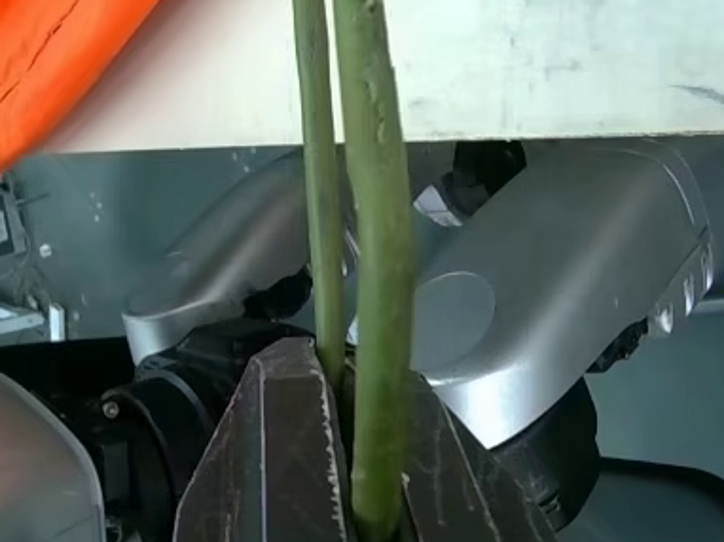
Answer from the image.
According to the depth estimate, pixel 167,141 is ten inches from the camera.
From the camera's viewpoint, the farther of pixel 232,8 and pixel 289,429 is pixel 232,8.
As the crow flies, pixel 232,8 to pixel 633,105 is five inches.
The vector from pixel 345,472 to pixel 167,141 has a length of nine inches.
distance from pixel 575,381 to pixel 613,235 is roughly three inches
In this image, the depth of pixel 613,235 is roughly thirteen inches.
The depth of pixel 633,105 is seven inches.
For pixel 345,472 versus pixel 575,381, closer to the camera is pixel 345,472.
